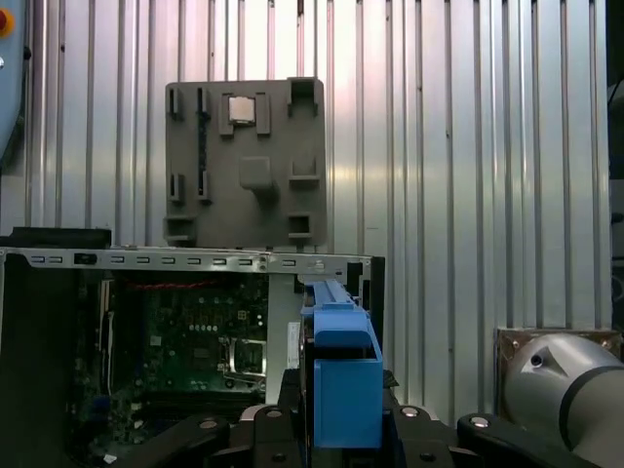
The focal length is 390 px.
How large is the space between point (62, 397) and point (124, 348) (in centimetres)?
10.9

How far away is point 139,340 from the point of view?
18.77 inches

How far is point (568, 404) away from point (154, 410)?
0.473 m

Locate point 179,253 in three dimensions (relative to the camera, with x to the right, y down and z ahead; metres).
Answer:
(-0.111, 0.013, 0.331)

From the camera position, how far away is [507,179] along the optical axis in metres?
0.521

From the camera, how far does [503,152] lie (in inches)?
20.38

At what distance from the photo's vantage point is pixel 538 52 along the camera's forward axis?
0.523 metres

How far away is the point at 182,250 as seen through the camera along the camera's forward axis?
1.107 ft

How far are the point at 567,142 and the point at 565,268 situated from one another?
0.561ft

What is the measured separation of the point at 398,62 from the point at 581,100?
10.11 inches

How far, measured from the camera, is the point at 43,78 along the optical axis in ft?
1.676

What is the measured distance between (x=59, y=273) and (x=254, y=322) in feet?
0.771

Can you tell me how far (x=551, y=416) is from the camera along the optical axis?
0.423 m

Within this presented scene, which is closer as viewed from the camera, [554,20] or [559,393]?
[559,393]

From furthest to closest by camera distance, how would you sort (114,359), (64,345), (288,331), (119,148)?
1. (119,148)
2. (64,345)
3. (114,359)
4. (288,331)

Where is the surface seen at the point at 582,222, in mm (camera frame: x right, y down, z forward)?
(369, -21, 517)

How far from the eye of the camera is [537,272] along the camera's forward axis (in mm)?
514

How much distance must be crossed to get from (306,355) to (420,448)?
4.2 cm

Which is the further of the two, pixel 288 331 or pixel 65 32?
pixel 65 32

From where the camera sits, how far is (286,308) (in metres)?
0.349

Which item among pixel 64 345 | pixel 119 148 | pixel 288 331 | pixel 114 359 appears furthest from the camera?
pixel 119 148

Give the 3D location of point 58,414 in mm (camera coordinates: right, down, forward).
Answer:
(-296, 207, 449)
